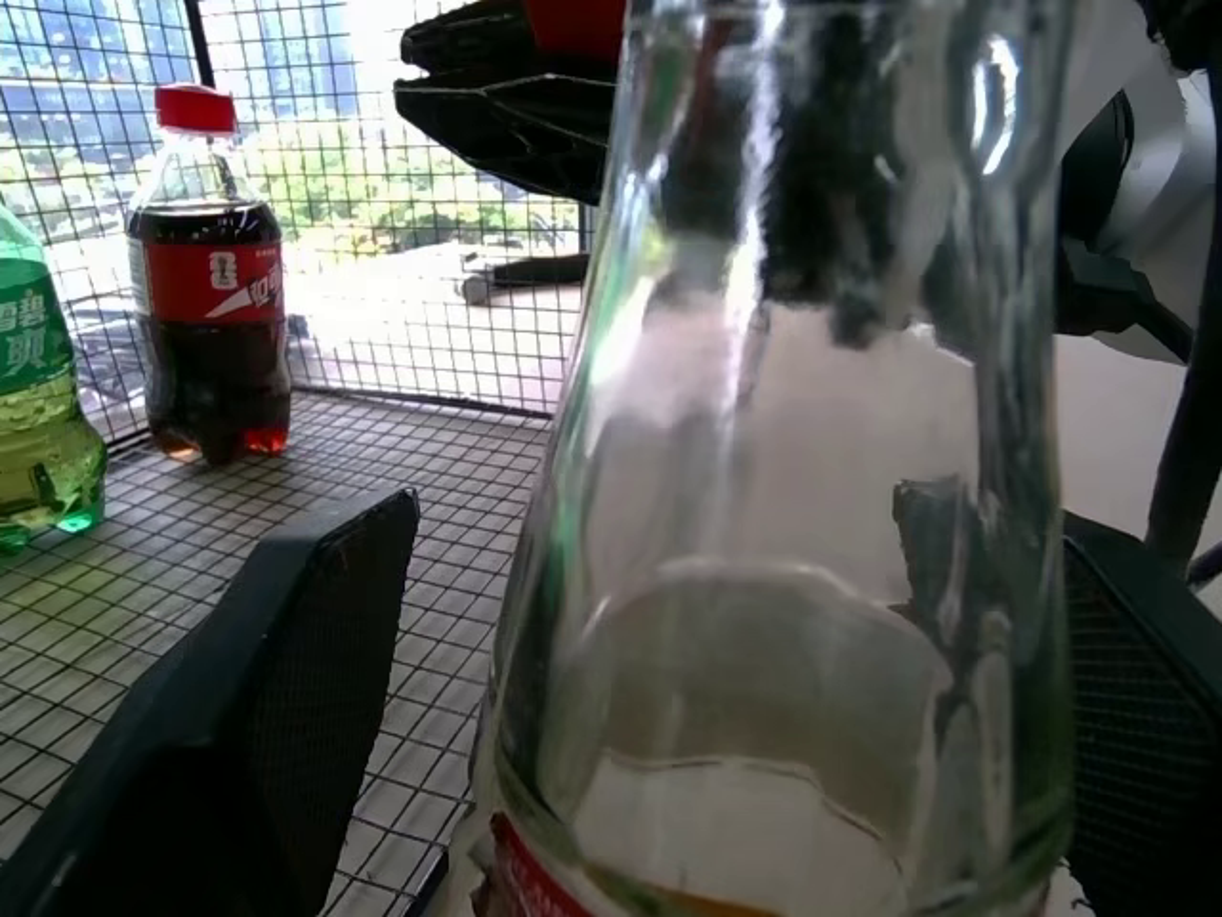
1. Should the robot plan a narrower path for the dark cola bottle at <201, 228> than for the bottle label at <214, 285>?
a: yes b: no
b: no
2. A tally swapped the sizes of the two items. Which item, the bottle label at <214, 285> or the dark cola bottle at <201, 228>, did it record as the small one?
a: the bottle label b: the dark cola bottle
b: the dark cola bottle
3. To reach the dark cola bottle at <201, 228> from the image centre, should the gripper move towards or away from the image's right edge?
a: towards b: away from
b: away from
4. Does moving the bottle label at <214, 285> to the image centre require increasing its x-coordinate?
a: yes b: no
a: yes
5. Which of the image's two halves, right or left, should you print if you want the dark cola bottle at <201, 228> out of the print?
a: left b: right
b: right
